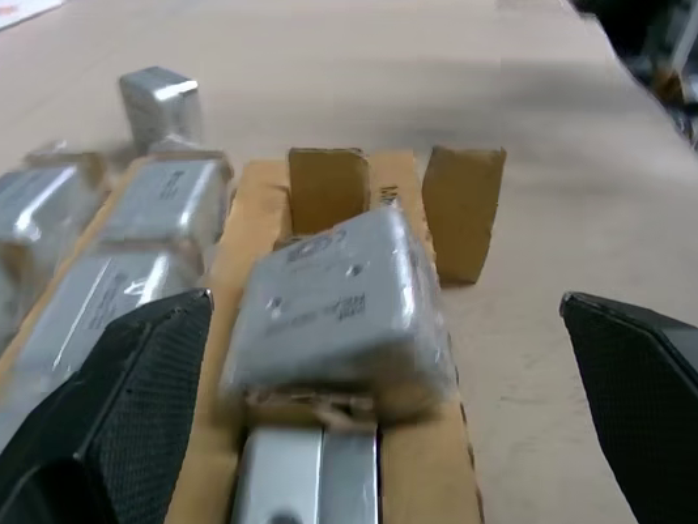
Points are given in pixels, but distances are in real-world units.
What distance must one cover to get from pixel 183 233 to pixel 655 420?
0.11 m

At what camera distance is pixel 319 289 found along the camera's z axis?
0.11m

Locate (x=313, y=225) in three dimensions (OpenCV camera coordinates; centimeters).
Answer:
(-1.2, -1.3, 17.8)

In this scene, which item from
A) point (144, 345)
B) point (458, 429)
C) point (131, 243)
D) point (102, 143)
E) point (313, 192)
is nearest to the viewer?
point (144, 345)

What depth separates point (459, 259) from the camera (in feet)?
0.59

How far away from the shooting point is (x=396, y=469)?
0.300ft

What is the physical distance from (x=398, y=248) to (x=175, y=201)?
70mm

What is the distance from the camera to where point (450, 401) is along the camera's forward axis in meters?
0.10

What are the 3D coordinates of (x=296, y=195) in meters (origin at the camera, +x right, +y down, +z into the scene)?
(-0.018, -0.022, 0.174)

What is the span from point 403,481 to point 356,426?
0.01 meters

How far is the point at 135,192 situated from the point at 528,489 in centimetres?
13.2

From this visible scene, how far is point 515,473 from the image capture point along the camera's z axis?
122 mm

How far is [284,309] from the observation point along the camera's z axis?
4.46 inches

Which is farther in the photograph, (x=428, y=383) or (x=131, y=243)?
(x=131, y=243)

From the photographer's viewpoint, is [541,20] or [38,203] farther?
[541,20]

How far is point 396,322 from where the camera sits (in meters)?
0.10

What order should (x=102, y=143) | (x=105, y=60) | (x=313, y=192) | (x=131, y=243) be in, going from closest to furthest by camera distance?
(x=131, y=243) → (x=313, y=192) → (x=102, y=143) → (x=105, y=60)

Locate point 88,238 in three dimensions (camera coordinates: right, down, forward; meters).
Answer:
(-0.073, -0.007, 0.141)

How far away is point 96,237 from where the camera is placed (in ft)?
0.45

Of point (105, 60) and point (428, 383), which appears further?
point (105, 60)

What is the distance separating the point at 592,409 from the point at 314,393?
0.166 ft

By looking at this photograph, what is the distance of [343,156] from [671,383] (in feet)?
0.39

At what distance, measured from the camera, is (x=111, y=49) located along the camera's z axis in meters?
0.41
